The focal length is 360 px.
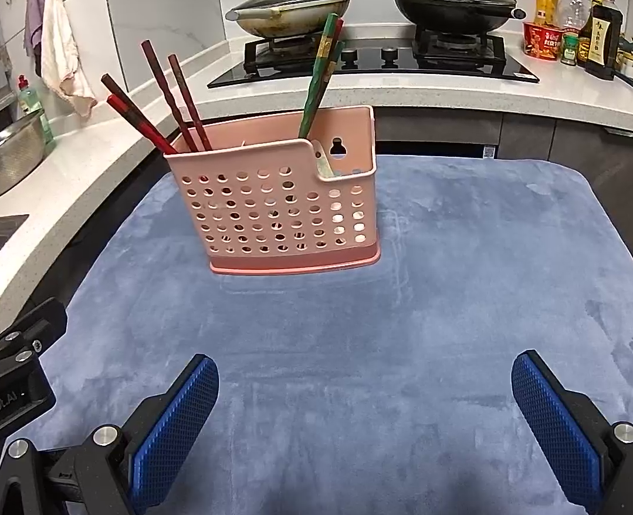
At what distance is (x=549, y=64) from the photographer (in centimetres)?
75.8

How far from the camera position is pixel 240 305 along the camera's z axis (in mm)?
353

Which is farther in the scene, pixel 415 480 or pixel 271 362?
pixel 271 362

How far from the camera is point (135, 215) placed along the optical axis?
1.642 feet

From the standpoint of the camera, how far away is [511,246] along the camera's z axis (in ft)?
1.155

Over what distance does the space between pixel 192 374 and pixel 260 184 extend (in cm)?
22.9

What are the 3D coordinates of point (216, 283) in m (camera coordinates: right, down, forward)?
(-0.107, 0.028, 0.379)

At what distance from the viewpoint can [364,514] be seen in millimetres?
201

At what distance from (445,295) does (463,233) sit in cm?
9.2

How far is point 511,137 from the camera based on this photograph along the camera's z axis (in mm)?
632

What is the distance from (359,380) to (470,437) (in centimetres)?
9.8

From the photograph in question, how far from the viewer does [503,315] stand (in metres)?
0.294

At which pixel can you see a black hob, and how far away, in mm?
[375,65], 720 mm

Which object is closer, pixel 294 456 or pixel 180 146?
pixel 294 456

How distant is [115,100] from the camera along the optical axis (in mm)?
240

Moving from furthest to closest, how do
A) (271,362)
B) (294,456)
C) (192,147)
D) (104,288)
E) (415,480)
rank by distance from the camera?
(104,288) → (192,147) → (271,362) → (294,456) → (415,480)

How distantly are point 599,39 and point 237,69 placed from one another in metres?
0.988

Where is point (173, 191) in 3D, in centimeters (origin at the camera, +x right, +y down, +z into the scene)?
(-22.5, -10.2, 53.3)
